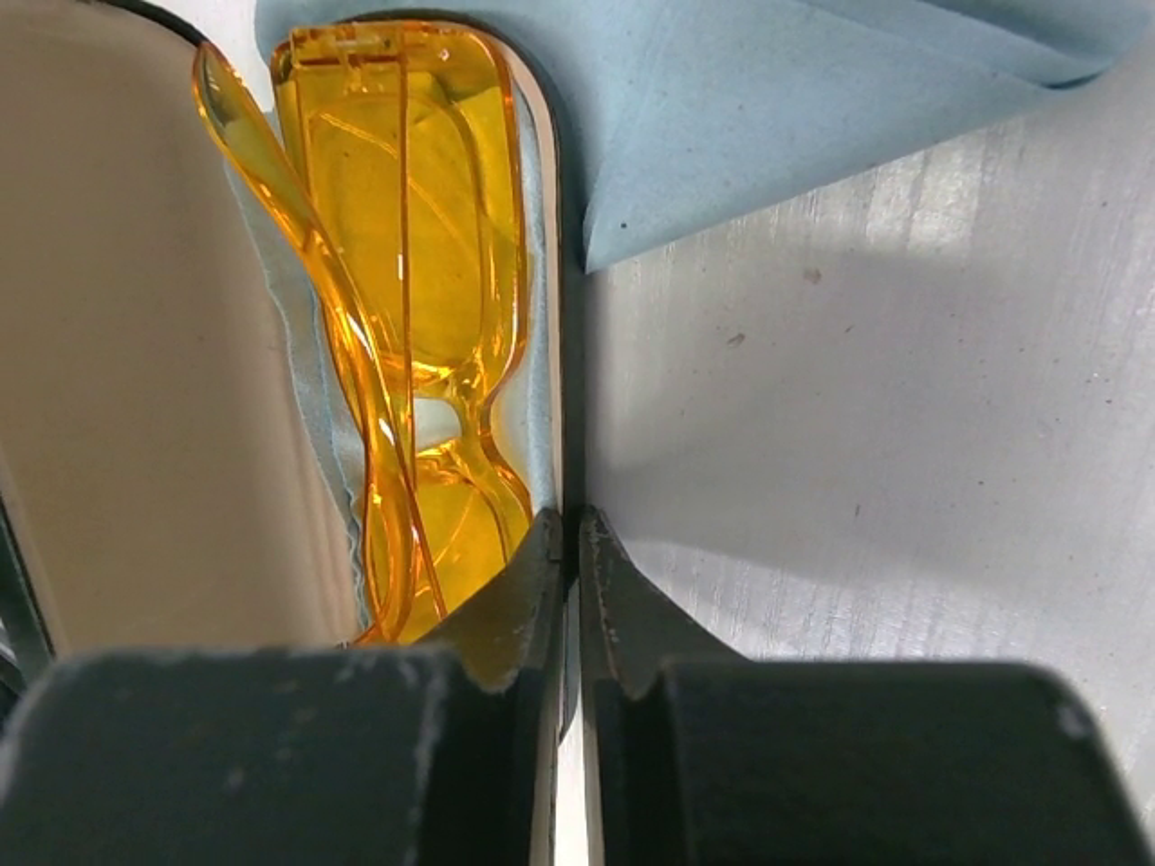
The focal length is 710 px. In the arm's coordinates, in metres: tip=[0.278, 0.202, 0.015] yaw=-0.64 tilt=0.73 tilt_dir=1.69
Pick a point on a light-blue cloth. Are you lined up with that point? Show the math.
Light-blue cloth: at (715, 109)
Going straight down, the gripper lands at: (585, 516)
Gap right in the image ~ 0.026 m
Gap up in the image ~ 0.079 m
Image right, in the arm's axes = (cos(yaw), sin(yaw)) = (cos(-0.64), sin(-0.64)) = (0.802, -0.597)
Image up, in the arm's axes = (-sin(yaw), cos(yaw)) = (0.597, 0.802)
Move = gap right * image right + gap up * image up = 0.026 * (0.802, -0.597) + 0.079 * (0.597, 0.802) = (0.068, 0.048) m
Goal = tip + move = (0.278, 0.202) + (0.068, 0.048) = (0.346, 0.250) m
Length of the move = sqrt(0.068**2 + 0.048**2) = 0.083 m
Lined up (within 0.02 m)? 0.083 >= 0.02, so no
